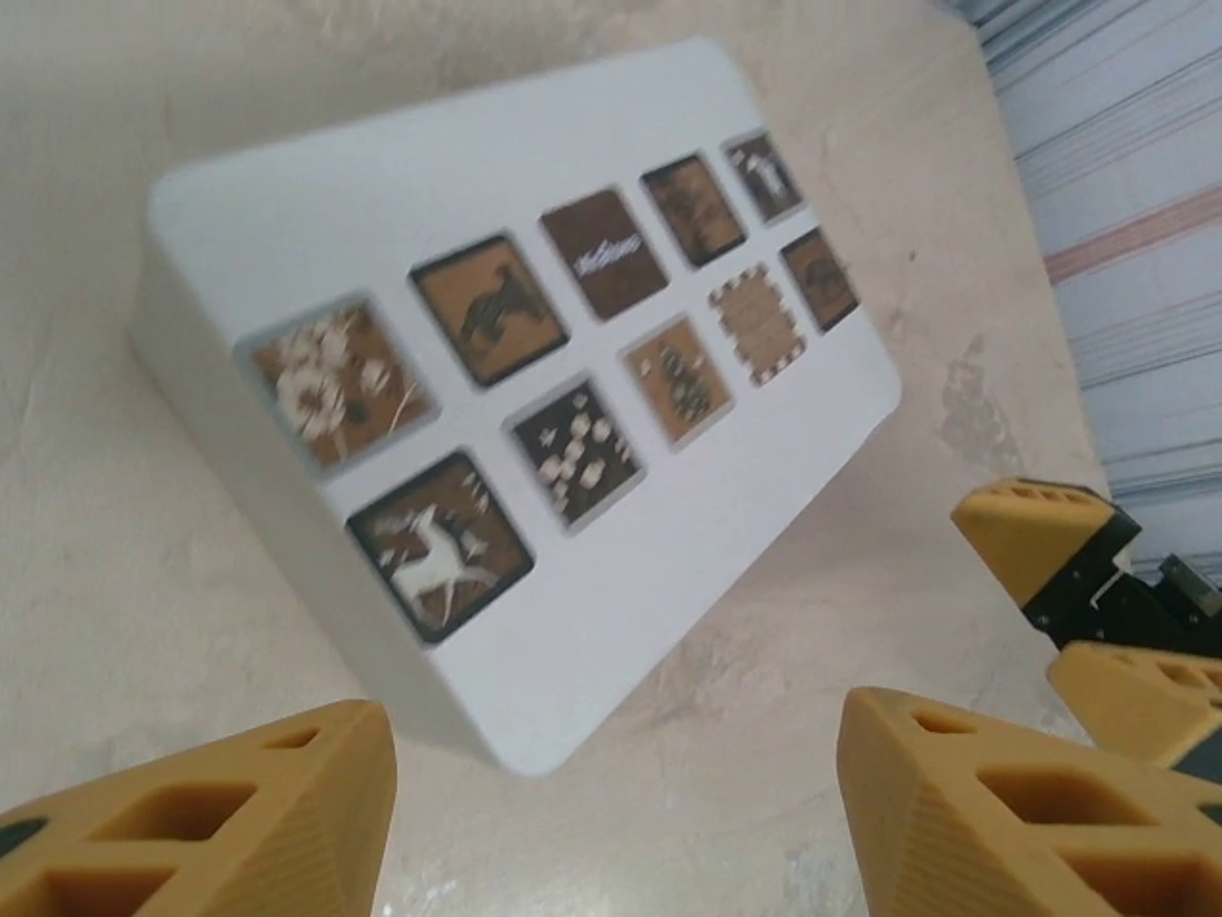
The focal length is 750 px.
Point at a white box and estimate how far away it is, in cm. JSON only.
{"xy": [325, 224], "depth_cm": 19.4}
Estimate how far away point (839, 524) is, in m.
0.417
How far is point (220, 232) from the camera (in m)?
0.179
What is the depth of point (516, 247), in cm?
22.7
